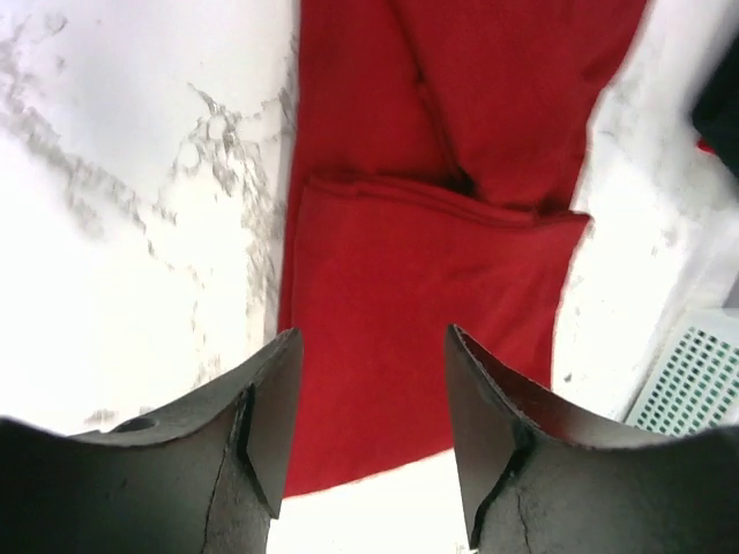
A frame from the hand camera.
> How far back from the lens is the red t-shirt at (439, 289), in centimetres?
27.3 centimetres.
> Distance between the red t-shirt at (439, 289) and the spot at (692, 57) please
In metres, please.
0.278 metres.
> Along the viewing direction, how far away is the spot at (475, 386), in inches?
3.9 inches.
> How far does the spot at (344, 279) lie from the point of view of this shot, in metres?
0.234 metres.
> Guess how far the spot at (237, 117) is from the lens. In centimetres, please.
18.3 centimetres.
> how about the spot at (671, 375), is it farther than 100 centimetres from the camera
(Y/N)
N.
